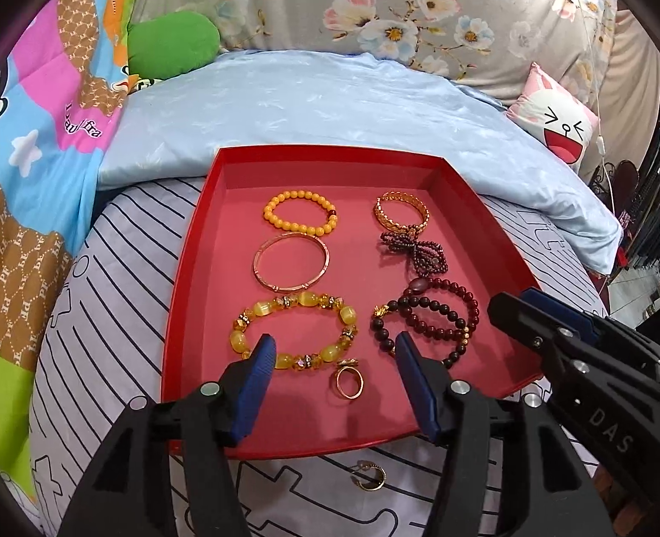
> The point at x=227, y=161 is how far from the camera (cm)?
About 22.3 cm
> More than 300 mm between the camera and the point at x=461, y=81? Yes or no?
Yes
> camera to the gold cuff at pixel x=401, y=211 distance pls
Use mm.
About 256 mm
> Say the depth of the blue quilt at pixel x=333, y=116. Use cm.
About 32.3 cm
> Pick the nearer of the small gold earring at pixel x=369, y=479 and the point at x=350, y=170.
The small gold earring at pixel x=369, y=479
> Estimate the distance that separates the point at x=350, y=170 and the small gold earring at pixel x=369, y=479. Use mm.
About 263 mm
